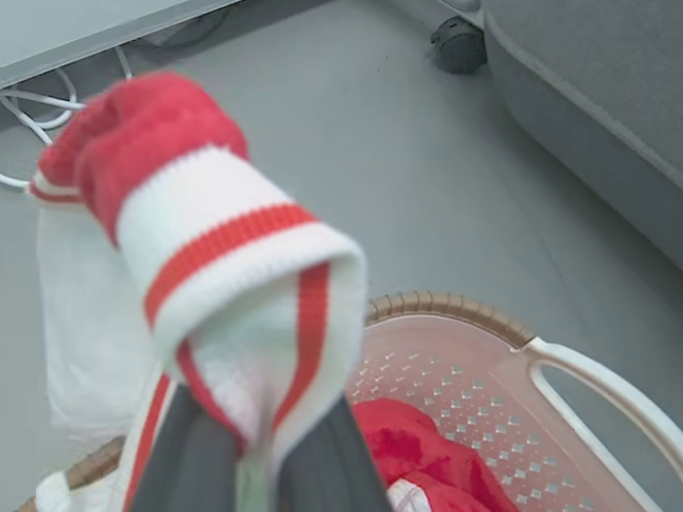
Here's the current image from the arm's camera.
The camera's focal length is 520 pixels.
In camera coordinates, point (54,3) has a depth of 41.7 cm.
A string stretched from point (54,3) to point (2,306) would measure 26.8 cm.
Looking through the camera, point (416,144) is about 54.1 cm away.
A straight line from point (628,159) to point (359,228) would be 21.3 cm long.
